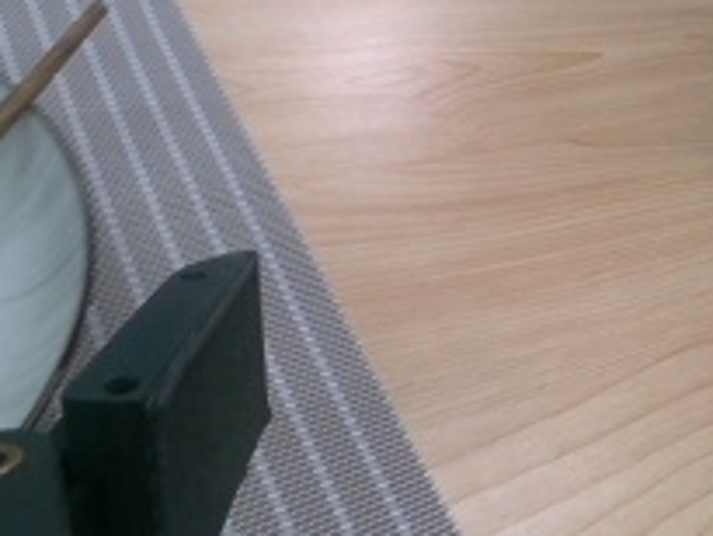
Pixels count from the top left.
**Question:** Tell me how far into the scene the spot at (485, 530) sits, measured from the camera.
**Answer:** Roughly 18.6 cm from the viewpoint.

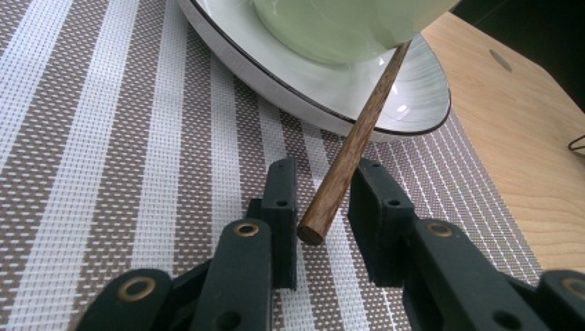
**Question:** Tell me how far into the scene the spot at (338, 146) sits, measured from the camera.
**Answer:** Roughly 15.6 cm from the viewpoint.

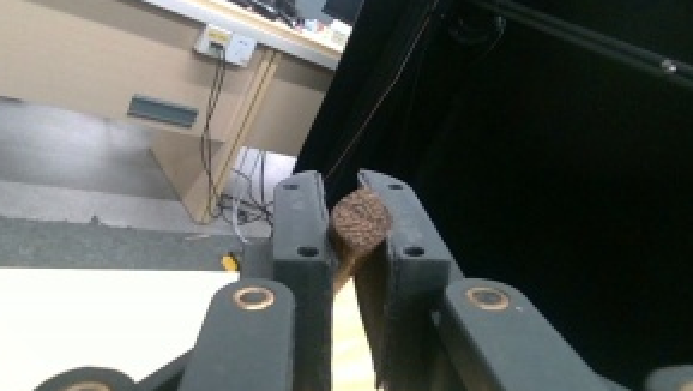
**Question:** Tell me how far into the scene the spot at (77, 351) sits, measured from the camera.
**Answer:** Roughly 35.7 cm from the viewpoint.

